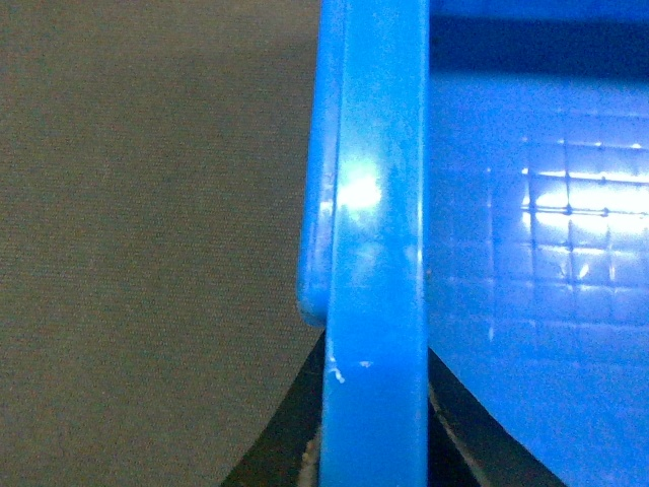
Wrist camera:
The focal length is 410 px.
(1) How big is the depth gap between the point at (248, 385) and the point at (377, 274)?
A) 5.1 centimeters
B) 8.8 centimeters
C) 26.7 centimeters
D) 15.4 centimeters
Solution: D)
(2) The point at (402, 132) further away than the point at (538, 314)?
A) No
B) Yes
Solution: A)
(3) the depth at the point at (625, 367)?
A) 21.4 centimeters
B) 77.5 centimeters
C) 147.5 centimeters
D) 40.8 centimeters
Solution: A)
(4) What is the distance between the point at (377, 274) and the point at (485, 356), measured point to point?
A) 8.4 centimeters
B) 12.1 centimeters
C) 17.4 centimeters
D) 25.0 centimeters
Solution: C)
(5) Checking: how far is the point at (485, 356) from my camera right now?
A) 21.5 centimeters
B) 12.1 centimeters
Solution: A)
